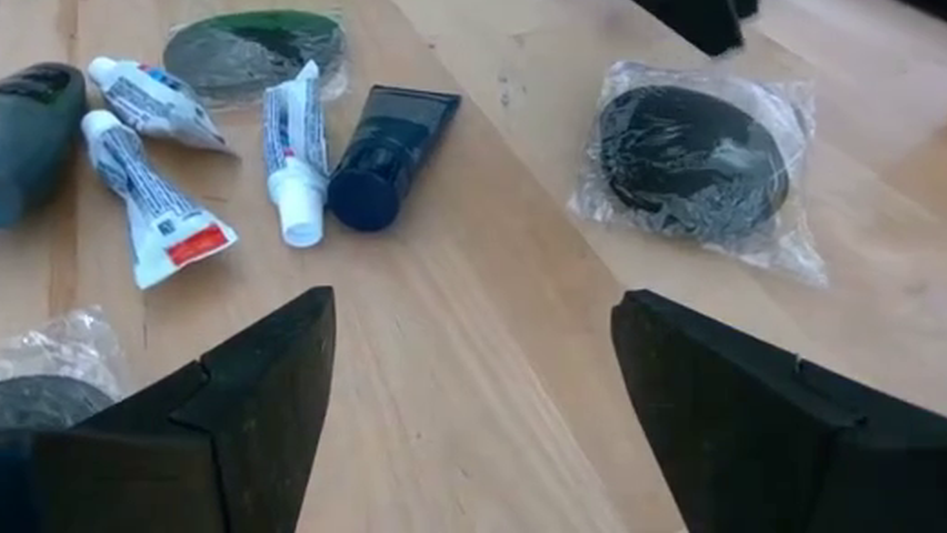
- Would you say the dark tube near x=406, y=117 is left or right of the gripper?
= left
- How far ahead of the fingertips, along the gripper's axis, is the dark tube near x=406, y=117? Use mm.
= 168
